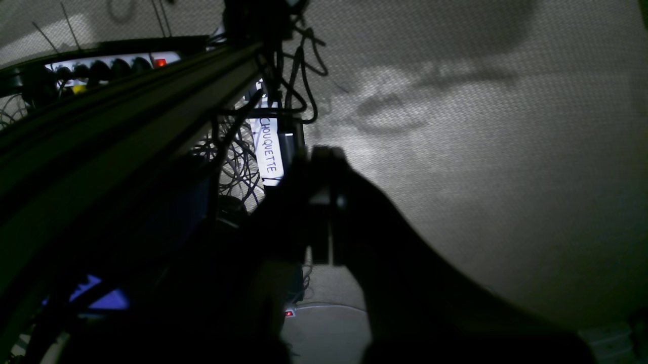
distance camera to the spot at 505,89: 65 cm.
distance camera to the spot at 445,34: 60 cm.
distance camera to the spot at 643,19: 57 cm.
